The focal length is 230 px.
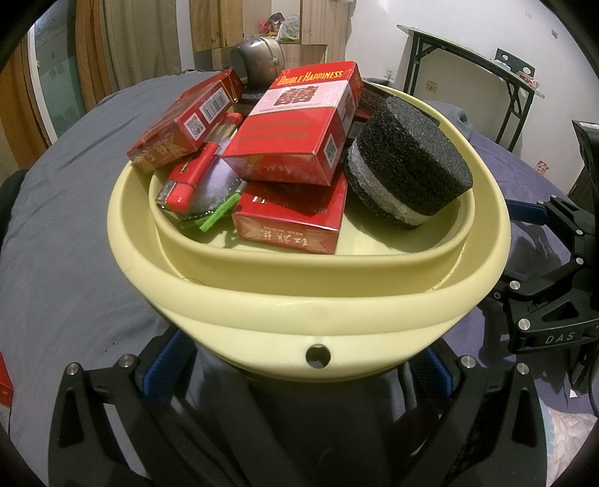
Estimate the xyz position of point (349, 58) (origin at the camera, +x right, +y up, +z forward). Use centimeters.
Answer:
(42.8, 159.9, 143.2)

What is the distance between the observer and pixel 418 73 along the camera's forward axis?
1.28m

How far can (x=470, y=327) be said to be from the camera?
0.370 feet

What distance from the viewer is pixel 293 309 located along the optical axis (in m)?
0.05

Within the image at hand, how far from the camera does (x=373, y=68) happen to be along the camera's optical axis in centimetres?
142.3

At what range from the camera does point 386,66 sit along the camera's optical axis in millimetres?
1352

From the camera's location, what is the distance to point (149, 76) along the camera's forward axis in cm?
102.6

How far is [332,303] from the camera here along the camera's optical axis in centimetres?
5.0

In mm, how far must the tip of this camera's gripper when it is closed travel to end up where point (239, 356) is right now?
82

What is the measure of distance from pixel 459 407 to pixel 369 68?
2.15m

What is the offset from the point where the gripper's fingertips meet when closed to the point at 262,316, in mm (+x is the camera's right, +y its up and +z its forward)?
(-8, 19, -80)

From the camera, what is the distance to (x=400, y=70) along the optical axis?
4.355 feet

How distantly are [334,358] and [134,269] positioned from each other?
0.216ft

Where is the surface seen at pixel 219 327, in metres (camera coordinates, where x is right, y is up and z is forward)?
(-0.020, -0.021, 0.053)

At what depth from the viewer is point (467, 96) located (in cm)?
118.0

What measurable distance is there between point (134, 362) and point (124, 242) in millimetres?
43

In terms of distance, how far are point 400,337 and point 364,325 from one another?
1.2cm

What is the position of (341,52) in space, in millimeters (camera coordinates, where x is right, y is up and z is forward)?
(342, 1560, 1336)

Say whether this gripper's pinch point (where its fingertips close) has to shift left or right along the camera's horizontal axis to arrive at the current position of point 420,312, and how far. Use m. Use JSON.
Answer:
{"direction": "right", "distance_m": 0.031}

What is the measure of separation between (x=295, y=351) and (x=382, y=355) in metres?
0.02

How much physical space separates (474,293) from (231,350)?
72mm
